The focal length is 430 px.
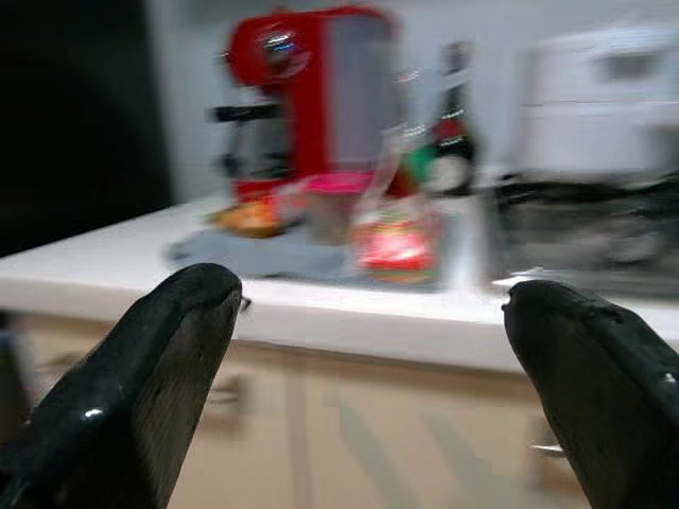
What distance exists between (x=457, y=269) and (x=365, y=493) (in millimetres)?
210

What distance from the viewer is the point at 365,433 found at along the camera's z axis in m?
0.352

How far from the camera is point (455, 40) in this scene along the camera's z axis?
741 millimetres

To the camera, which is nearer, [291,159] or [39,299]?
[39,299]

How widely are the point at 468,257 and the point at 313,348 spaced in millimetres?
172

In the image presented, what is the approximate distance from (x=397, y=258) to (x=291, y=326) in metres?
0.096

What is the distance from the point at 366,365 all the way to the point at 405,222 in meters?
0.115

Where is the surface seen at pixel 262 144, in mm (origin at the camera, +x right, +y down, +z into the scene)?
(-149, -204, 839)

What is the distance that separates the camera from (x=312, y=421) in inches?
14.30

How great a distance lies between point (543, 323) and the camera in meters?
0.086

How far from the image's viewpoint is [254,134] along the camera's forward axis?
0.811 meters

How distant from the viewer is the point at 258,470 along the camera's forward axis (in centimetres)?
39.9

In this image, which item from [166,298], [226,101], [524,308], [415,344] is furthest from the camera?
[226,101]

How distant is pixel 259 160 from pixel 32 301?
1.660ft

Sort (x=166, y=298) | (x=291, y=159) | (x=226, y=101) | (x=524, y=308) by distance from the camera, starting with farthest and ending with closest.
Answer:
(x=226, y=101)
(x=291, y=159)
(x=524, y=308)
(x=166, y=298)

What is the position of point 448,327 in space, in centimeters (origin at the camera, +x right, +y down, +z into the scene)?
(7.4, 5.3, 29.1)

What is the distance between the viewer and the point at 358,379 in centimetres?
33.7

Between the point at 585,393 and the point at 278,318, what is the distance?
10.53 inches

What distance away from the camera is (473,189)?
0.712 meters

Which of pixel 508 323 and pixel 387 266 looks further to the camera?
pixel 387 266

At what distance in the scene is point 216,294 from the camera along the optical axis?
3.36 inches

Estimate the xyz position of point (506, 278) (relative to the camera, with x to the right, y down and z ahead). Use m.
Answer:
(0.127, 0.022, 0.325)

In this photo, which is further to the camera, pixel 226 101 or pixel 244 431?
pixel 226 101
